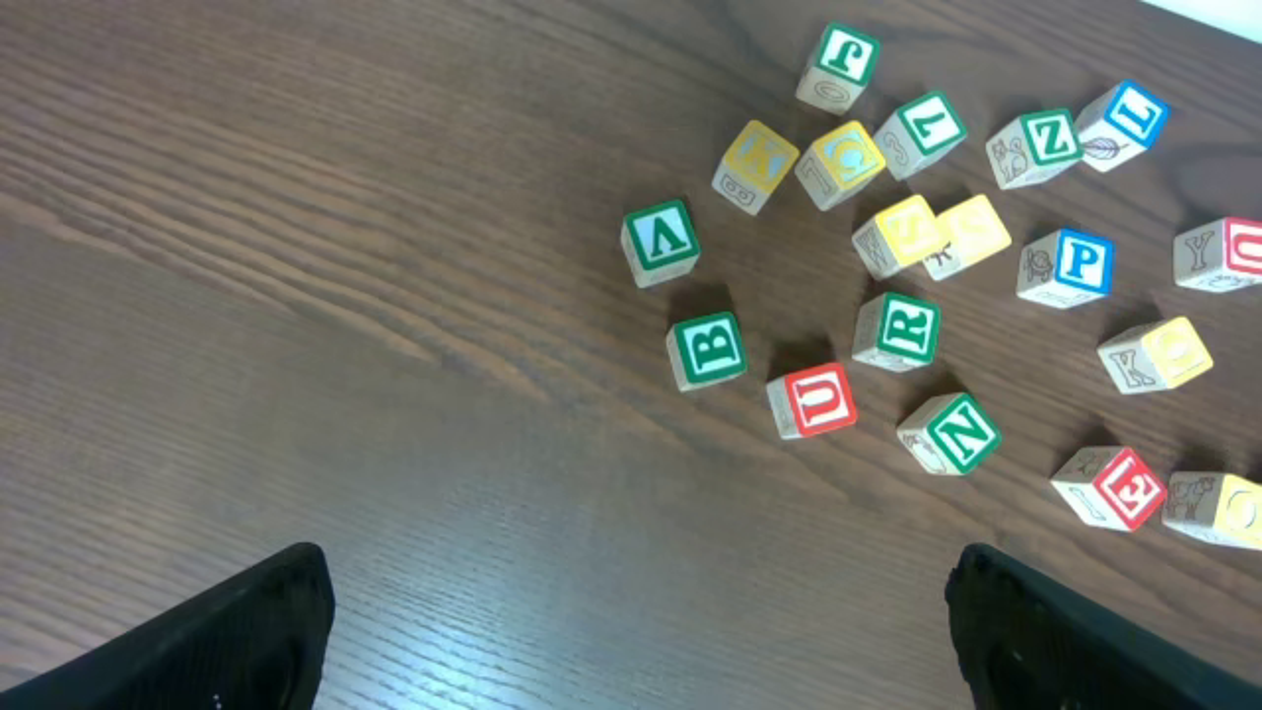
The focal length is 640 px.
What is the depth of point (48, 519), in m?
0.295
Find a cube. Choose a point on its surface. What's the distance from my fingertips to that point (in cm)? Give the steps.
Where the fingertips would meet: at (630, 582), depth: about 9.5 cm
Cube: at (949, 432), depth: about 30.5 cm
Forward = object depth - fingertip depth = 30.5 - 9.5 = 21.0 cm
Right of the fingertips: about 15.1 cm
Down from the fingertips: about 0.3 cm
Straight-line distance = sqrt(forward^2 + right^2 + down^2) = sqrt(21.0^2 + 15.1^2 + 0.3^2) = 25.9 cm
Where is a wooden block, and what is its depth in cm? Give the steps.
Location: (1154, 355)
Edge pixels: (1140, 326), (1171, 388)
Size in the image = sqrt((1171 - 1140)^2 + (388 - 326)^2) = 69 px
Actual size: about 3.4 cm
Depth = focal length * actual size / size in the image = 640 * 3.4 / 69 = 31.5 cm
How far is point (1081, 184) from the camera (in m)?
0.367
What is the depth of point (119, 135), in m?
0.327
